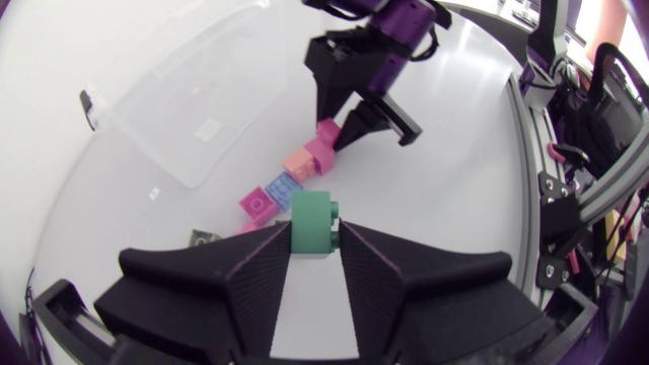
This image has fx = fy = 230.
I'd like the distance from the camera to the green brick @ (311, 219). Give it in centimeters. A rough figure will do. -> 11
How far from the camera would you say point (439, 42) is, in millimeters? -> 457
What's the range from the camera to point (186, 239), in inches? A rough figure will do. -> 10
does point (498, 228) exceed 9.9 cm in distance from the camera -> Yes.
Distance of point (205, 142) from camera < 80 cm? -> Yes.
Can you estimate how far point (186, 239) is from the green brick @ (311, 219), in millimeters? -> 218
